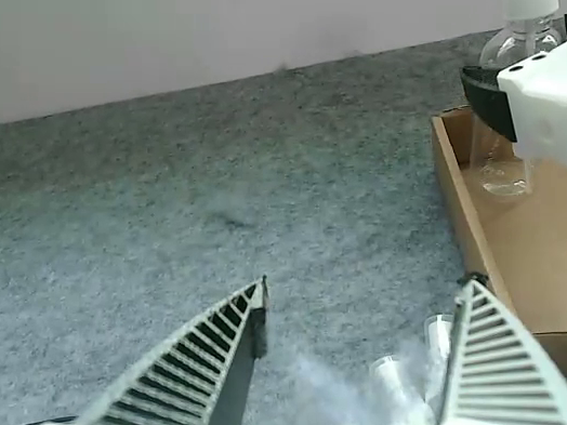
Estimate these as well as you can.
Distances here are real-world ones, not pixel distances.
What distance separates point <254, 392> from point <91, 294>? 13.2 cm
What distance separates point <452, 413> from point <121, 165>? 36.3 cm
What distance separates point <412, 269> from point <10, 180>? 34.4 cm
Estimate the camera's range to point <10, 180>. 41.8 cm
Is point <121, 165> further back in the scene than point <91, 294>? Yep
What depth does the camera see point <452, 413> at? 8.3 cm
